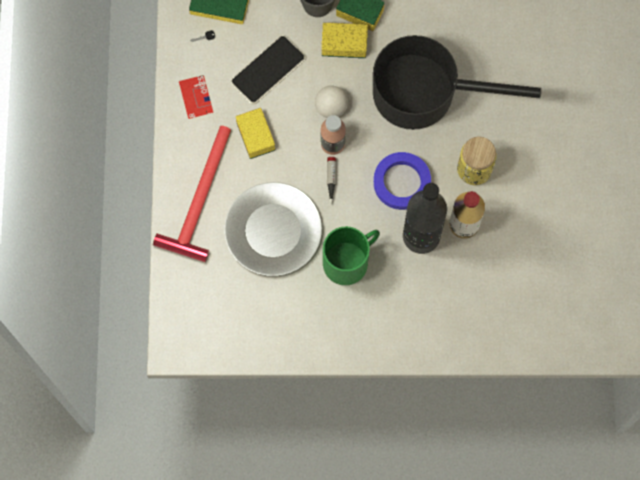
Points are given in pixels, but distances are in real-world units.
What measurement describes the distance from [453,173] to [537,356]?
407 mm

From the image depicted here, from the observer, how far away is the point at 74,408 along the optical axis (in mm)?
3493

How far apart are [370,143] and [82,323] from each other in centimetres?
78.5

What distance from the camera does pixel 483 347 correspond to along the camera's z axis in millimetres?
3208

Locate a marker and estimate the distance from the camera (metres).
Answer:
(331, 176), 3.285 metres

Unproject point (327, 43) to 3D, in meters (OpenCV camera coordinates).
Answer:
(0.015, -0.400, 3.339)

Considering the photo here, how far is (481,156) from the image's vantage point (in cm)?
320.0

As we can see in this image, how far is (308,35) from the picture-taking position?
338.8 centimetres

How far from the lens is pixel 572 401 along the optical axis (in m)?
3.82

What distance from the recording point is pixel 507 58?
3.37 meters

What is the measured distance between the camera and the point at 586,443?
379.5 cm

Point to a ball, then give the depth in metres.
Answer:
(331,101), 3.279 metres

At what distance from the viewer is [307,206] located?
128.85 inches

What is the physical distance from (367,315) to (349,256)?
0.12 metres

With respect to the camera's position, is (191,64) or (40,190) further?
(191,64)

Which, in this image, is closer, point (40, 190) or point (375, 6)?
point (40, 190)

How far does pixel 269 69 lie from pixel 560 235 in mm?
681

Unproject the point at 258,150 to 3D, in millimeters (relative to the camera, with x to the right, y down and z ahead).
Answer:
(-123, -179, 3280)

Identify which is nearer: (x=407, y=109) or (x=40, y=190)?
(x=40, y=190)
